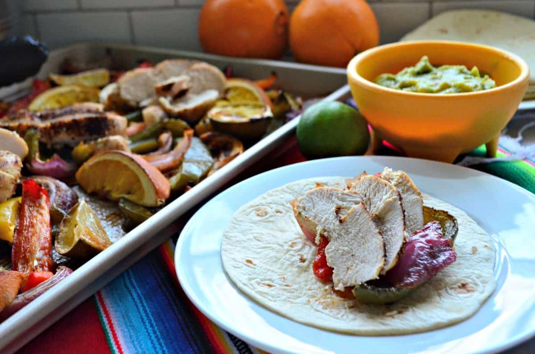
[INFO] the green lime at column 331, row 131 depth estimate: 62.1 centimeters
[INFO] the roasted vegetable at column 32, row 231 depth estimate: 53.3 centimeters
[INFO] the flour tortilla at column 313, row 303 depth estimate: 46.7 centimeters
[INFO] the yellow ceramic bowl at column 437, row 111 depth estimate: 57.2 centimeters
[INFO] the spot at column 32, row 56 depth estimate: 72.7 centimeters
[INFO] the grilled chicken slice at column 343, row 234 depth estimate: 48.1 centimeters
